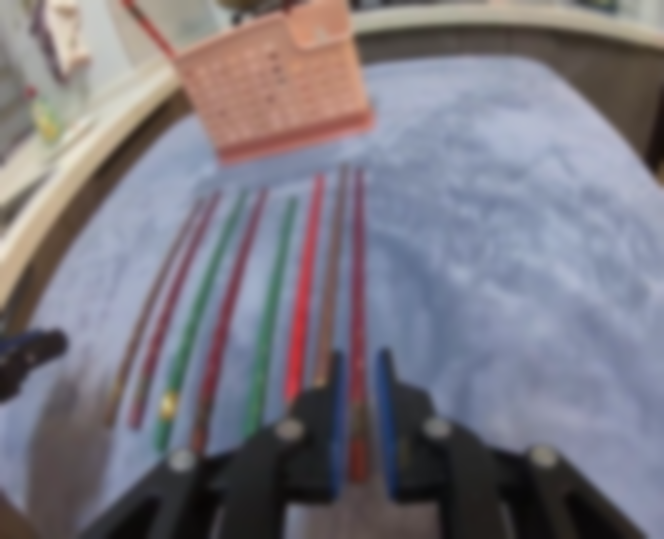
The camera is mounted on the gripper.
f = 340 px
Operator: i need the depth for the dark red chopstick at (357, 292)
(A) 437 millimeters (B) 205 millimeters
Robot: (B) 205 millimeters
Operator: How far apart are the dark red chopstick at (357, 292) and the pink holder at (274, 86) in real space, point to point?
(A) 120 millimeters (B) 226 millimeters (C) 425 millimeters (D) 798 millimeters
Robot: (B) 226 millimeters
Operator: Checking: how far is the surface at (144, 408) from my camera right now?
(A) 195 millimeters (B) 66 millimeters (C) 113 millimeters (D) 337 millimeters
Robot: (A) 195 millimeters
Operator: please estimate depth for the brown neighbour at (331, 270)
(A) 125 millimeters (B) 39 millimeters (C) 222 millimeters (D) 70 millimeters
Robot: (C) 222 millimeters
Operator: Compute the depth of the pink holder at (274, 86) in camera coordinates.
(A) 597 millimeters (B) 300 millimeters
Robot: (B) 300 millimeters
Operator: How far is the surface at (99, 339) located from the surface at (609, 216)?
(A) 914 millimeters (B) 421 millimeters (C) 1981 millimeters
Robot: (B) 421 millimeters
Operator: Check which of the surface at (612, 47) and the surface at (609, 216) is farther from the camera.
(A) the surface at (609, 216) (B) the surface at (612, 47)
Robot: (B) the surface at (612, 47)
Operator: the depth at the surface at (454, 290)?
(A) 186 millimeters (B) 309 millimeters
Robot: (A) 186 millimeters
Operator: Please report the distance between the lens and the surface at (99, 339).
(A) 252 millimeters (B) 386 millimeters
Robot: (A) 252 millimeters
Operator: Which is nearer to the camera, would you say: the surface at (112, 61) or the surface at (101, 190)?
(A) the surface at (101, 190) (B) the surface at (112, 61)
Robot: (A) the surface at (101, 190)
